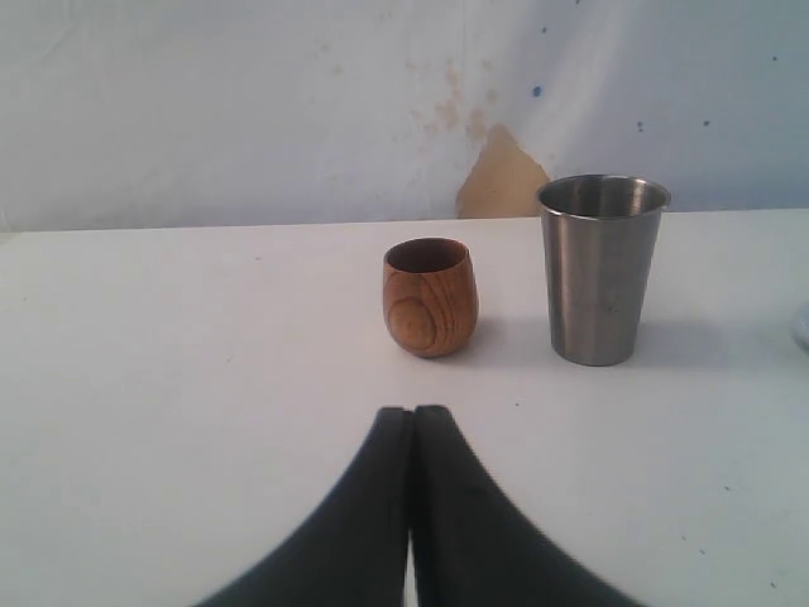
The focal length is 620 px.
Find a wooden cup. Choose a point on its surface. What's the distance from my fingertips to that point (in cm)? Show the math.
Where the fingertips would meet: pixel (410, 441), depth ≈ 12.0 cm
Wooden cup: pixel (430, 297), depth ≈ 44.3 cm
Forward = object depth - fingertip depth = 44.3 - 12.0 = 32.3 cm
Right of the fingertips ≈ 1.8 cm
Down from the fingertips ≈ -1.6 cm
Straight-line distance = √(forward² + right² + down²) = √(32.3² + 1.8² + (-1.6)²) = 32.4 cm
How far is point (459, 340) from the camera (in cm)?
47.0
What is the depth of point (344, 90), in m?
0.737
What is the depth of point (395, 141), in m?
0.760
